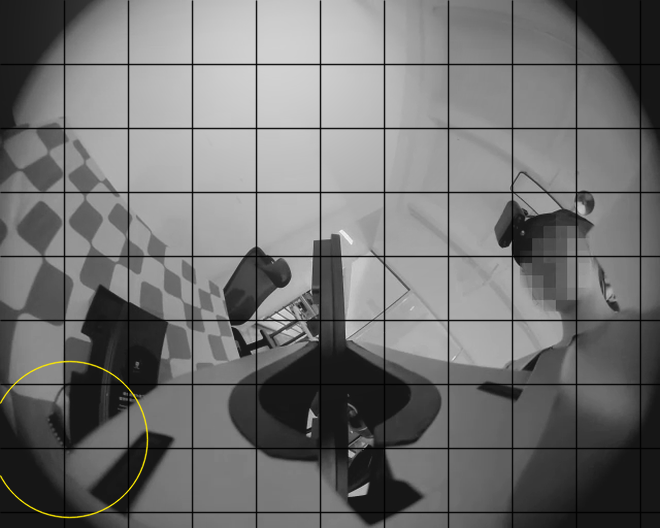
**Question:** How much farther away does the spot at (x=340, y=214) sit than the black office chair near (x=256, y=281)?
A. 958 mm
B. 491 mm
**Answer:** B

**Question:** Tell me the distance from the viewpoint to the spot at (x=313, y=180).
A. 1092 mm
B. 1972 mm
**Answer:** A

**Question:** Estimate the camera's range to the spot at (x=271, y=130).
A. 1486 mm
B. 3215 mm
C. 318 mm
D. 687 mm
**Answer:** D

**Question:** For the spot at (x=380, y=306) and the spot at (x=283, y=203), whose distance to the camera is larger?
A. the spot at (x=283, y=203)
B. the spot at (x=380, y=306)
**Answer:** B

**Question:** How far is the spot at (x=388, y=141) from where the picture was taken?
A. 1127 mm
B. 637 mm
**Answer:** A

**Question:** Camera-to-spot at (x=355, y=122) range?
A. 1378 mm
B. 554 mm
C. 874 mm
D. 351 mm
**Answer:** C

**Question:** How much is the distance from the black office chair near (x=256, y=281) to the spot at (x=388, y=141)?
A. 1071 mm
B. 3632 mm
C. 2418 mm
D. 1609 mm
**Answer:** D

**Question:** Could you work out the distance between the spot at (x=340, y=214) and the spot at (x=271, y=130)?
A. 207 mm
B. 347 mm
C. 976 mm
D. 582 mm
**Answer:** C

